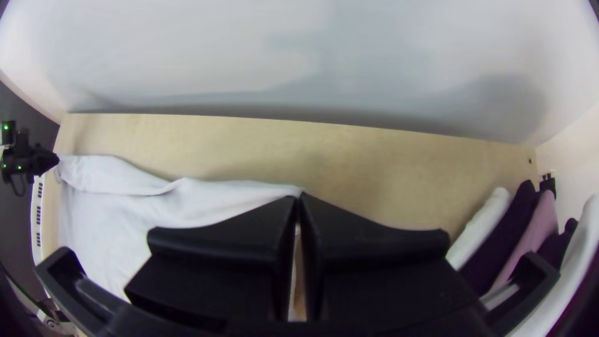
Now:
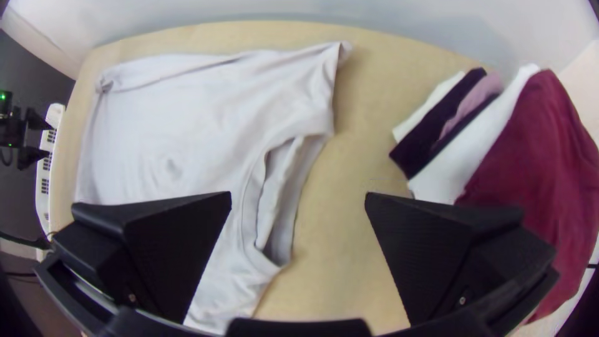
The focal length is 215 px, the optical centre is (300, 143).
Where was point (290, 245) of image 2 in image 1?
out of view
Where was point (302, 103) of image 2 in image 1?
hidden
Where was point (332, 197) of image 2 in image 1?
out of view
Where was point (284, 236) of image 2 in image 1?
out of view
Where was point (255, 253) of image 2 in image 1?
out of view
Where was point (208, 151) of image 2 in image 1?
hidden
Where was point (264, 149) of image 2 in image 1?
hidden
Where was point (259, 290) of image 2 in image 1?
out of view
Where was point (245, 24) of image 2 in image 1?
[189, 118]
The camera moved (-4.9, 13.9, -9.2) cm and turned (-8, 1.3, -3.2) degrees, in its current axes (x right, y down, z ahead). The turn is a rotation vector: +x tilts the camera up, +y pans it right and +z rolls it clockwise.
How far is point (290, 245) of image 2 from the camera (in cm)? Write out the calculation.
Same point in image 1: out of view, so can't triangulate
Depth ≈ 24.5 cm
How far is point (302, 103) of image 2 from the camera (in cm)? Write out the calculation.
Same point in image 1: hidden, so can't triangulate
Depth ≈ 28.4 cm
